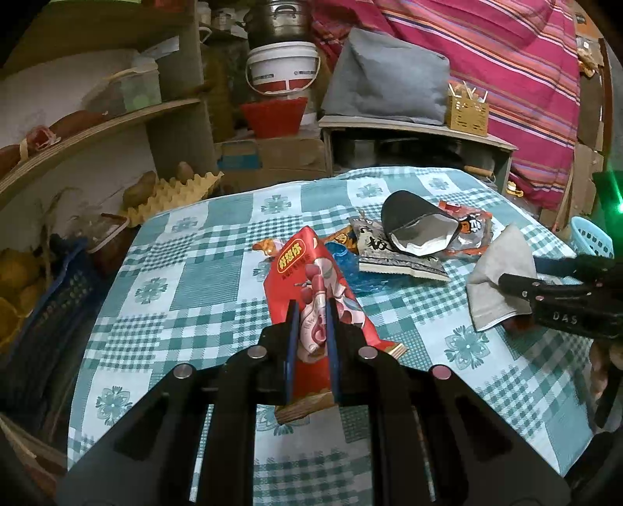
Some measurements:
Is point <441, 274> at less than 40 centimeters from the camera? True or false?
true

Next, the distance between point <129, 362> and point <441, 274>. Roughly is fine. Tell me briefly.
Going straight from point <129, 362> to point <441, 274> covers 0.32 meters.

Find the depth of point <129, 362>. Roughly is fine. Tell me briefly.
Point <129, 362> appears at a camera distance of 0.16 meters.

